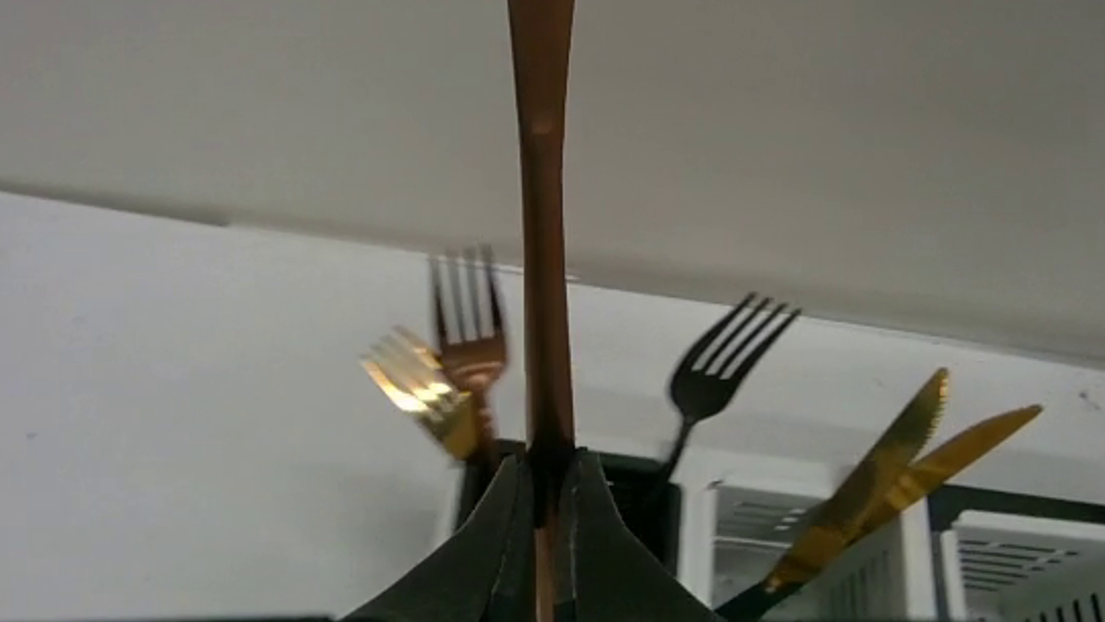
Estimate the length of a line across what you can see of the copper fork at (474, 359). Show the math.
Physical size ≈ 2.4 cm
Opposite edges: (442, 364), (506, 355)
Size in pixels = √((506 - 442)² + (364 - 355)²) = 65 px
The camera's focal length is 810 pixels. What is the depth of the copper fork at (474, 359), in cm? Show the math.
Depth = focal length × physical size / size in pixels = 810 × 2.4 / 65 = 29.9 cm
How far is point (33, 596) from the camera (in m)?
0.399
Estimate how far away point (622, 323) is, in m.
0.498
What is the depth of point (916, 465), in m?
0.297
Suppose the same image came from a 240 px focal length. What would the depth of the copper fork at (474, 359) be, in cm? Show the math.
Depth = focal length × physical size / size in pixels = 240 × 2.4 / 65 = 8.9 cm
